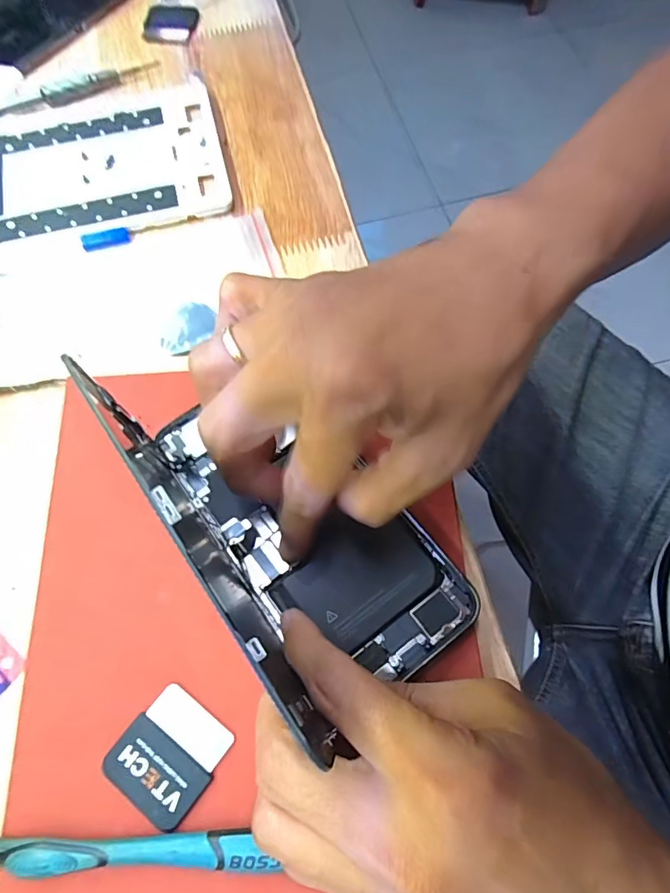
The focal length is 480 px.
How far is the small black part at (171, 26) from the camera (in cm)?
37.3
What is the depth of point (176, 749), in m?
0.193
